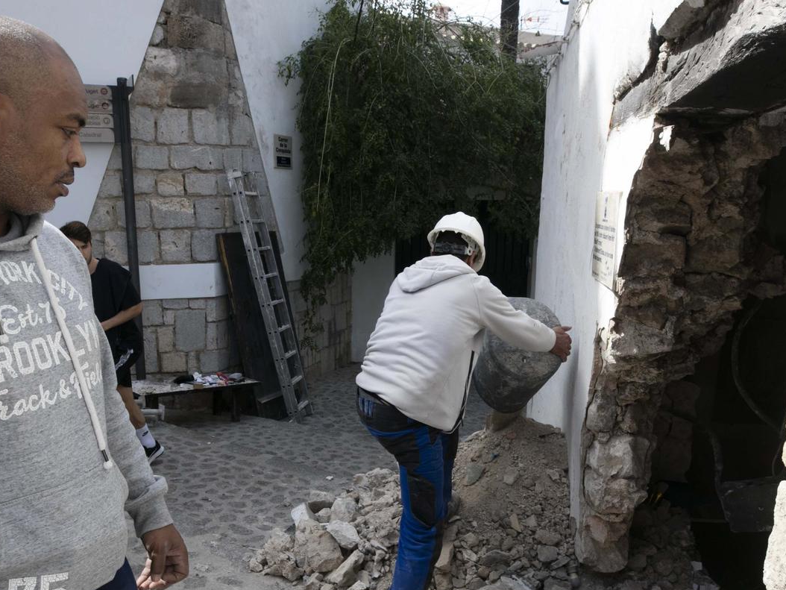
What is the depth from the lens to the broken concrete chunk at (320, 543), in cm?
392.2
